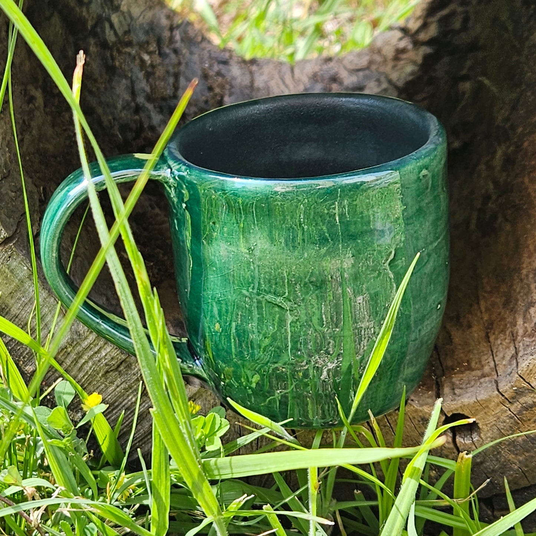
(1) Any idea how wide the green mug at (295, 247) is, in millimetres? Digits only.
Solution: 124
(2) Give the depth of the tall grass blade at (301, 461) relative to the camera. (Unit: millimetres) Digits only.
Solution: 229
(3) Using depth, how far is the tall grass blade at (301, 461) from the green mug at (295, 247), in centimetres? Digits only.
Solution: 6.9
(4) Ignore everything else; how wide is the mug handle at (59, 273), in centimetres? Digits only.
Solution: 4.7
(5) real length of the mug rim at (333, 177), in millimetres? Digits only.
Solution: 83
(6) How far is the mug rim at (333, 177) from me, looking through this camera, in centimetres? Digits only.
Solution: 26.7
